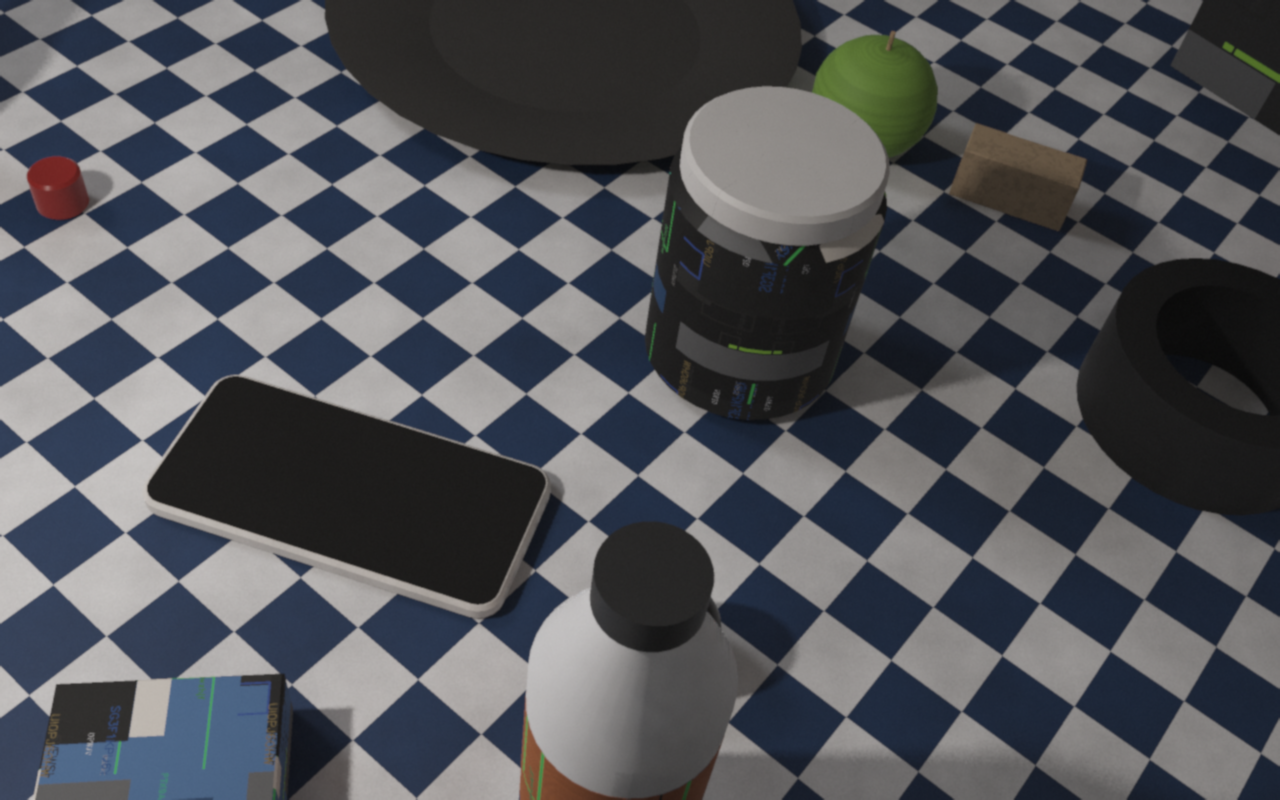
Operator: I'd like the distance from the camera to pixel (1121, 315). Tell me briefly.
Robot: The depth at pixel (1121, 315) is 56.8 cm.
Operator: Estimate the distance between the camera and the cylinder at pixel (58, 187). Answer in a sentence.
Robot: Relative to the camera, the cylinder at pixel (58, 187) sits at a depth of 59.2 cm.
Operator: The phone at pixel (352, 494) — depth? Answer in a sentence.
Robot: The range from the camera to the phone at pixel (352, 494) is 51.5 cm.
Operator: Camera distance of pixel (113, 331)? Answer in a sentence.
Robot: Relative to the camera, pixel (113, 331) sits at a depth of 56.7 cm.
Operator: How much farther from the viewer is the box at pixel (1018, 177) than pixel (84, 765)? Answer in a sentence.
Robot: Relative to the camera, the box at pixel (1018, 177) is deeper than pixel (84, 765) by 24.5 cm.
Operator: Estimate depth: pixel (645, 277). Tell me briefly.
Robot: Pixel (645, 277) lies at roughly 62.1 cm from the camera.
Operator: Between pixel (74, 195) and pixel (743, 5), which is at greater depth? Answer in a sentence.
Robot: Out of pixel (74, 195) and pixel (743, 5), the one further from the camera is pixel (743, 5).
